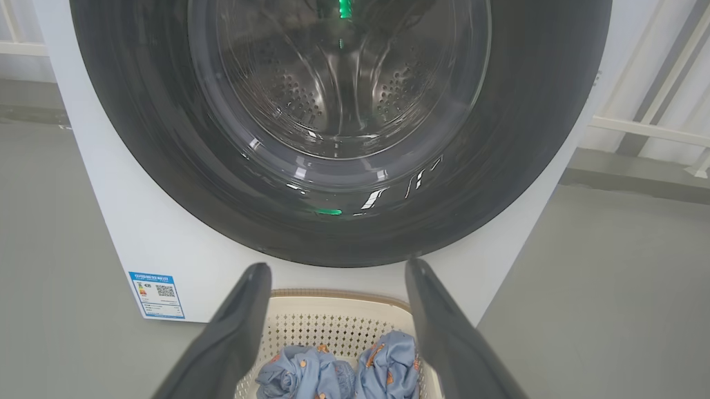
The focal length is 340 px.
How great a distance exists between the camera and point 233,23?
1.124ft

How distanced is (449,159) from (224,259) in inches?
13.23

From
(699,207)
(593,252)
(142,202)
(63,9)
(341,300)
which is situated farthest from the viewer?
(699,207)

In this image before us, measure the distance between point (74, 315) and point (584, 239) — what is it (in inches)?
47.47

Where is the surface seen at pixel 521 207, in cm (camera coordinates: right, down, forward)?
(21.8, 1.1, 45.6)

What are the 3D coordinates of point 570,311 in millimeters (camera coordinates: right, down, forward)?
(460, 241, 729)

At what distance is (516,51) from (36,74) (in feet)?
4.825

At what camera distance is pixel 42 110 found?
1.026 meters

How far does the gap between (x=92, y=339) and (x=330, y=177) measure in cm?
47.8

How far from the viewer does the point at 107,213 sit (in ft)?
1.405

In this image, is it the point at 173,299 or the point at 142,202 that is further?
the point at 173,299

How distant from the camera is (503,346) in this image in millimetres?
632

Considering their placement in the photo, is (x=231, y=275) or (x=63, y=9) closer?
(x=63, y=9)

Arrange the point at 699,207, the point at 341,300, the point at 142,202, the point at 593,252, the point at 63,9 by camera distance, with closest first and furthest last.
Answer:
the point at 63,9
the point at 142,202
the point at 341,300
the point at 593,252
the point at 699,207

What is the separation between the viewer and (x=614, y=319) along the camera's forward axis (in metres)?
0.727

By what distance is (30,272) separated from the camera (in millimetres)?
610

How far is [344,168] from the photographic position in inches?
17.15

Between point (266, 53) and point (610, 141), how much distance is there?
154.4cm

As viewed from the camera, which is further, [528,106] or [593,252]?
[593,252]

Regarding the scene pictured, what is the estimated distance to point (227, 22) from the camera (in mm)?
339

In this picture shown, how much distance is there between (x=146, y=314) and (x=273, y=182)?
351mm

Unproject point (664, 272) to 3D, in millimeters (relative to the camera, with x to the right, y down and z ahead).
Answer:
(810, 191, 889)

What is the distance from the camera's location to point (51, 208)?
2.508 feet
